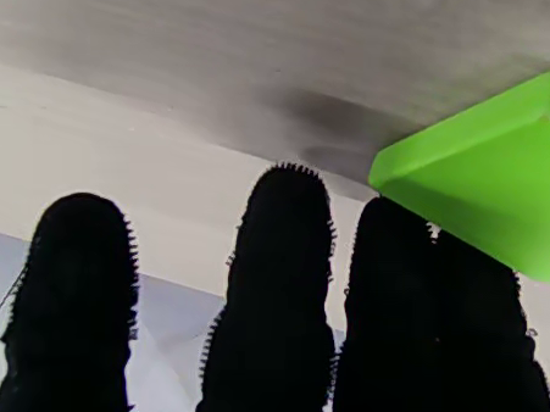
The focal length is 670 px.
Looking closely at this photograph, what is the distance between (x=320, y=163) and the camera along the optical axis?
0.472 ft

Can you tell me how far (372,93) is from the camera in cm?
11.1

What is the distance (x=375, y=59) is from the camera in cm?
10.2

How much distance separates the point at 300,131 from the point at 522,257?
0.050 meters

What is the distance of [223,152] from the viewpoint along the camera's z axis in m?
0.157

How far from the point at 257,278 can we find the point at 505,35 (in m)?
0.055

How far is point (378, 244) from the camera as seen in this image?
0.410 ft

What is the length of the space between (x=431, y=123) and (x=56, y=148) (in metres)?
0.117

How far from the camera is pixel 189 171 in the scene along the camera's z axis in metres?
0.176

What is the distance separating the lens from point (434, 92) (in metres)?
0.104

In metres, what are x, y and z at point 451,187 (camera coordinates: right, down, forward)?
(0.030, -0.003, 0.110)

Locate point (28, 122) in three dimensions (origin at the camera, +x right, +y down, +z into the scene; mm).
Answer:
(-60, -21, 178)

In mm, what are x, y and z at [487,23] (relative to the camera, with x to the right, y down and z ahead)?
(29, -25, 85)

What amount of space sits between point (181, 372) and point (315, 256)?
263 mm

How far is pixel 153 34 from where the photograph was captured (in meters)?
0.118

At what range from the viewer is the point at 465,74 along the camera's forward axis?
97 mm

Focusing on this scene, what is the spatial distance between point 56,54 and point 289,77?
0.163 feet
